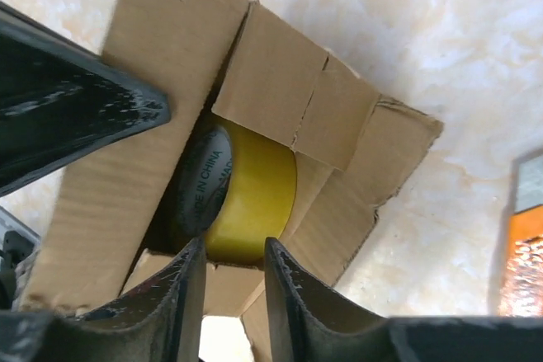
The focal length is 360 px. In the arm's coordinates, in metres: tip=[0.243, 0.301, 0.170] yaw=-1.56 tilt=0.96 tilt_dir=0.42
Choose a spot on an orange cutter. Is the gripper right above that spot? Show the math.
Orange cutter: at (526, 291)
Spot straight below the gripper: (306, 226)
Offset right in the picture ≈ 0.120 m
Offset up in the picture ≈ -0.037 m
Picture right, in the arm's axes = (cos(yaw), sin(yaw)) = (cos(-1.56), sin(-1.56)) = (0.011, -1.000)
Picture up, in the arm's axes = (-sin(yaw), cos(yaw)) = (1.000, 0.011)
Move = offset right × picture right + offset up × picture up = 0.120 × (0.011, -1.000) + (-0.037) × (1.000, 0.011) = (-0.036, -0.120) m
Goal = tip + move = (0.243, 0.301) + (-0.036, -0.120) = (0.207, 0.181) m
Length of the move = √((-0.036)² + (-0.120)²) = 0.125 m
Lined up (within 0.02 m)? 0.125 ≥ 0.02, so no
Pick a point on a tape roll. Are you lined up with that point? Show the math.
Tape roll: at (236, 182)
Spot straight below the gripper: (306, 226)
Offset right in the picture ≈ -0.034 m
Offset up in the picture ≈ 0.027 m
Picture right, in the arm's axes = (cos(yaw), sin(yaw)) = (cos(-1.56), sin(-1.56)) = (0.011, -1.000)
Picture up, in the arm's axes = (-sin(yaw), cos(yaw)) = (1.000, 0.011)
Move = offset right × picture right + offset up × picture up = -0.034 × (0.011, -1.000) + 0.027 × (1.000, 0.011) = (0.027, 0.034) m
Goal = tip + move = (0.243, 0.301) + (0.027, 0.034) = (0.270, 0.335) m
Length of the move = √(0.027² + 0.034²) = 0.043 m
Lined up (within 0.02 m)? 0.043 ≥ 0.02, so no
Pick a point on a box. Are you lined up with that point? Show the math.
Box: at (205, 44)
Spot straight below the gripper: (306, 226)
Offset right in the picture ≈ -0.010 m
Offset up in the picture ≈ 0.082 m
Picture right, in the arm's axes = (cos(yaw), sin(yaw)) = (cos(-1.56), sin(-1.56)) = (0.011, -1.000)
Picture up, in the arm's axes = (-sin(yaw), cos(yaw)) = (1.000, 0.011)
Move = offset right × picture right + offset up × picture up = -0.010 × (0.011, -1.000) + 0.082 × (1.000, 0.011) = (0.082, 0.011) m
Goal = tip + move = (0.243, 0.301) + (0.082, 0.011) = (0.325, 0.312) m
Length of the move = √(0.082² + 0.011²) = 0.083 m
Lined up (within 0.02 m)? 0.083 ≥ 0.02, so no
